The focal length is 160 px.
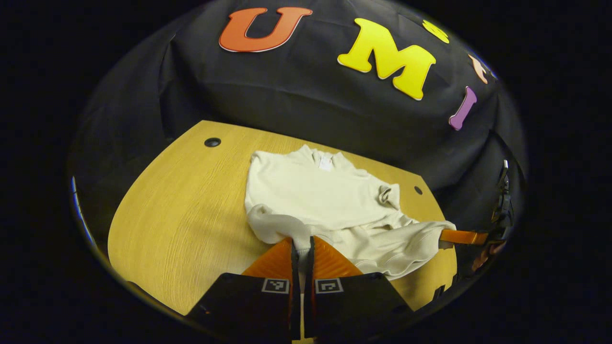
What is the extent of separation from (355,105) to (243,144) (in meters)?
0.402

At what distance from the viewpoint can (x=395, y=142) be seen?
564 millimetres

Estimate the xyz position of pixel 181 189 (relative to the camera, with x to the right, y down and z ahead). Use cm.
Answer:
(-26.6, 4.0, 24.5)

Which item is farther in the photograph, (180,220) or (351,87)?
(351,87)

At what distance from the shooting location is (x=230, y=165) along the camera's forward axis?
0.349 m

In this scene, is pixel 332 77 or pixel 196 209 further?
pixel 332 77

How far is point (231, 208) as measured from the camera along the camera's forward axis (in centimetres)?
26.0

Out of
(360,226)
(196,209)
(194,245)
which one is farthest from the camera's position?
(360,226)

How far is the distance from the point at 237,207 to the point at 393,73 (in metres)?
0.640

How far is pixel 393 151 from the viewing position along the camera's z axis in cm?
59.4

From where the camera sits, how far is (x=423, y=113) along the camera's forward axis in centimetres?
45.2

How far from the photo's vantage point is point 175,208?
0.210 meters

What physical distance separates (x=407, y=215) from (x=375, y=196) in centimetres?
15.0

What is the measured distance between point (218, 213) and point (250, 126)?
409 millimetres

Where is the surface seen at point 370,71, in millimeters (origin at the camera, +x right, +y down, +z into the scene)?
(214, -383, 371)

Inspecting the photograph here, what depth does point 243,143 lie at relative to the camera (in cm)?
43.5

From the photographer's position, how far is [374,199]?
14.02 inches

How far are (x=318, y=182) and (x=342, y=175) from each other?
9.2cm

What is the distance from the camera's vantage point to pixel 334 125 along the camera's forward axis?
0.535 meters

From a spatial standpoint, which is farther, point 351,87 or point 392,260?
point 351,87

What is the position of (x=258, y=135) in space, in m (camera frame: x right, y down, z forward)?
(-0.164, -0.142, 0.497)

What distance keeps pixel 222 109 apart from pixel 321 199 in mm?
505

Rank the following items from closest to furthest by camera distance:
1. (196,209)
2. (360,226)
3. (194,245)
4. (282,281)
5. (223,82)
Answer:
1. (282,281)
2. (194,245)
3. (196,209)
4. (360,226)
5. (223,82)
